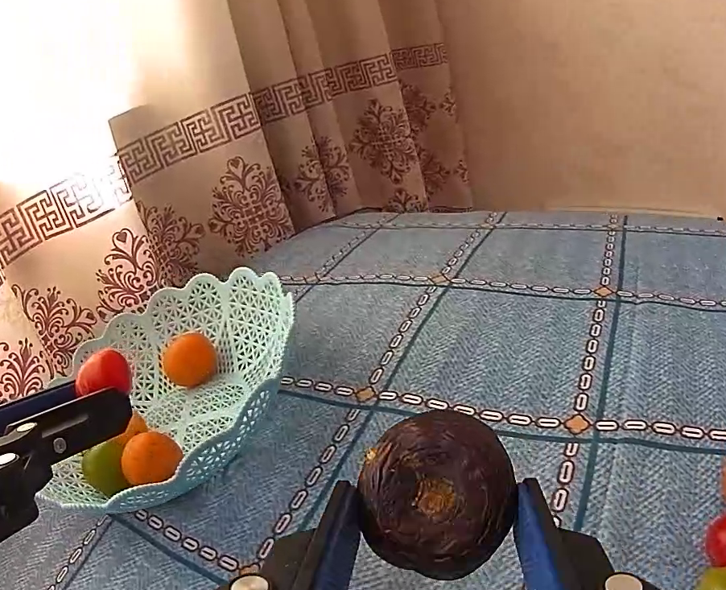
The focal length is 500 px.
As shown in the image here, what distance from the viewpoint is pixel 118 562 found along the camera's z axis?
232 mm

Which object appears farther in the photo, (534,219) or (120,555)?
(534,219)

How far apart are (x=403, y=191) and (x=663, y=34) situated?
2.047 feet

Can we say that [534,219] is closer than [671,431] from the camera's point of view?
No

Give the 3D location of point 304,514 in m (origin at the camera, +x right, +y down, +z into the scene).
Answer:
(-0.032, 0.109, 0.233)

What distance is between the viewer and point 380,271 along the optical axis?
16.84 inches

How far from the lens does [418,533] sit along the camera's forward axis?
0.339 ft

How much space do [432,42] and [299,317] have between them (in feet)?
2.66

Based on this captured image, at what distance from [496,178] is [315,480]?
99.3cm

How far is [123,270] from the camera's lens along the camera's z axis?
0.44m

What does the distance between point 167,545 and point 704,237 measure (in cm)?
47.5

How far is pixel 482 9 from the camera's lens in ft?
3.01

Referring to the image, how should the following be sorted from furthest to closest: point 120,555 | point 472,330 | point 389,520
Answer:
point 472,330
point 120,555
point 389,520

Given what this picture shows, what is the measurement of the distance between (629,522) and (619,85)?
95.8 centimetres

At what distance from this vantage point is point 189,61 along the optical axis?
512 millimetres

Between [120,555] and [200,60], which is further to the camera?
[200,60]

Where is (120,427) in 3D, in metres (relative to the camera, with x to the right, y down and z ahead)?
(-0.095, 0.047, 0.170)

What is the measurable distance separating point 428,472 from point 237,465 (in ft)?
0.65

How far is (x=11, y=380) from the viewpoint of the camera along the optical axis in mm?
333

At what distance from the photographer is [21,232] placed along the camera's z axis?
42.1 cm

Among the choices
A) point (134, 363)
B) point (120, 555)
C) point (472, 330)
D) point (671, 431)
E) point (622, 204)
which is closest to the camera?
point (671, 431)

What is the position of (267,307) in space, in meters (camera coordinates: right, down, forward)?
(-0.068, 0.008, 0.349)

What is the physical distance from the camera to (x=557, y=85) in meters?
0.93
